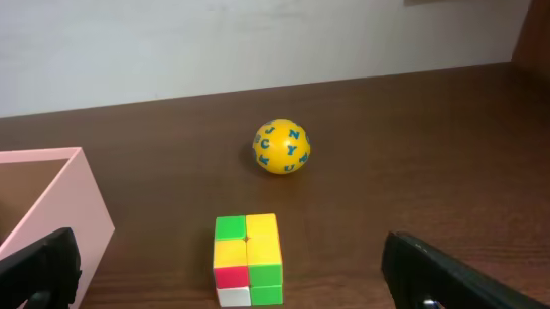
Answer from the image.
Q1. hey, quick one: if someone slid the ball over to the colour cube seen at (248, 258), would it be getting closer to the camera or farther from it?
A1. Closer

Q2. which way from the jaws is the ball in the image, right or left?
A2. Right

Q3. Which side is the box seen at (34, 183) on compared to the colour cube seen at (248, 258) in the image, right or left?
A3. Left

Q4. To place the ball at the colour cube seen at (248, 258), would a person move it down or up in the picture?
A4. Down

